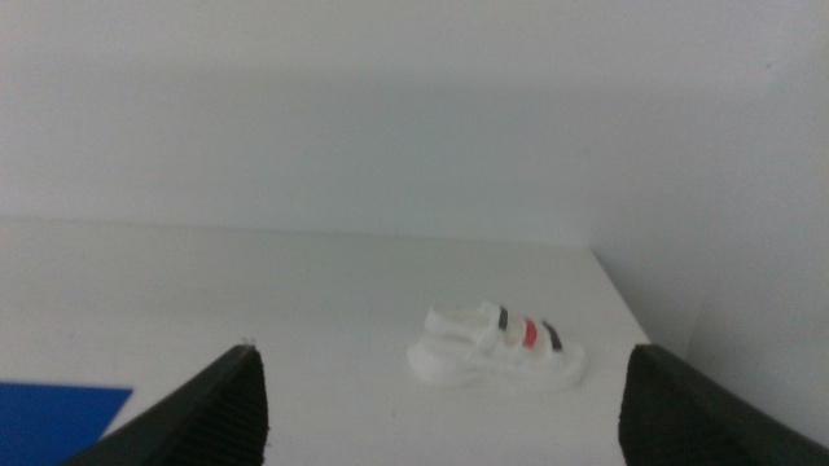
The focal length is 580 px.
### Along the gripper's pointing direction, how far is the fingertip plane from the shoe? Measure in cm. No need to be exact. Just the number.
25

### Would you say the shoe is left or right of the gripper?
right

